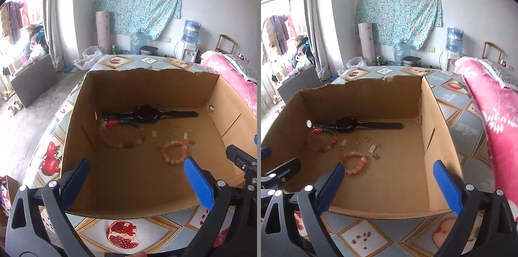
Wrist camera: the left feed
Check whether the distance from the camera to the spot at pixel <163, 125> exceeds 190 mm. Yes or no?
yes
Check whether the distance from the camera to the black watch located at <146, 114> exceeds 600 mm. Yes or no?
no
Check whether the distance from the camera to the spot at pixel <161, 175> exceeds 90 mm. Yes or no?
yes
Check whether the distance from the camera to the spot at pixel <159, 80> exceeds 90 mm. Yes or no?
yes
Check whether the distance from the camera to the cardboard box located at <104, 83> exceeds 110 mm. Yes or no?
yes
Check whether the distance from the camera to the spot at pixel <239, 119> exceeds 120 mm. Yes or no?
yes
